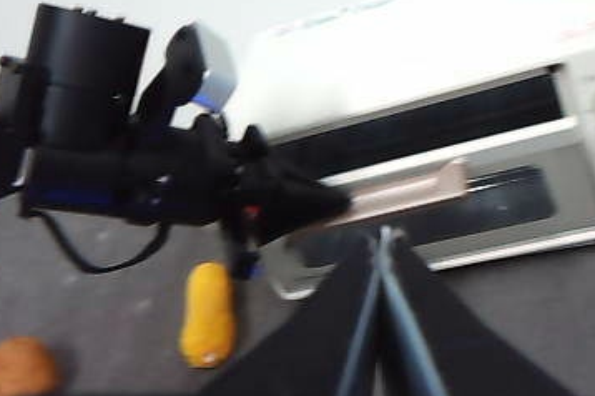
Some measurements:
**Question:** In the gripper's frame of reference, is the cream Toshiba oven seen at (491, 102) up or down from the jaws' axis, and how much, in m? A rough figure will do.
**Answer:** 0.12 m down

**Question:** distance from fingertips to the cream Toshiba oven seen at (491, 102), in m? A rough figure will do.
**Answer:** 0.43 m

